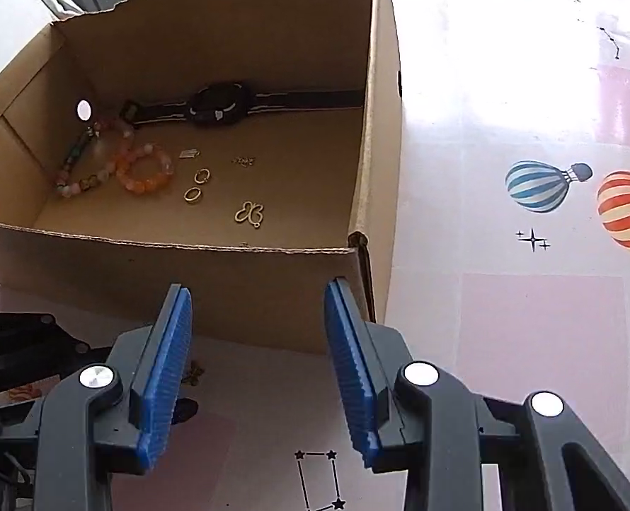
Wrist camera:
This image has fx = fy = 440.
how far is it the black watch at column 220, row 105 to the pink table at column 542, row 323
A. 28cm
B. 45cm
A.
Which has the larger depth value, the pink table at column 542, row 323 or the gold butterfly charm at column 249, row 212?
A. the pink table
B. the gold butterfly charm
B.
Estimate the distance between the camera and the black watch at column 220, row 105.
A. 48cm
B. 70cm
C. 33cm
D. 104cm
C.
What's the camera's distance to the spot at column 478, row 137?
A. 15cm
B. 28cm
B.
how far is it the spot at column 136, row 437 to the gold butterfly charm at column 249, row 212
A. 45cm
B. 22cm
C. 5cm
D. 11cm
B.
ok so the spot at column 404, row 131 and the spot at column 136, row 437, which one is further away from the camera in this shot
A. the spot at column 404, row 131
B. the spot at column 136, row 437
A.
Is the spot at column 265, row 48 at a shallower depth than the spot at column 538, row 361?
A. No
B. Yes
A.
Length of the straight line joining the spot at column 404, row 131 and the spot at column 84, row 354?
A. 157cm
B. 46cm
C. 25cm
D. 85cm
C.
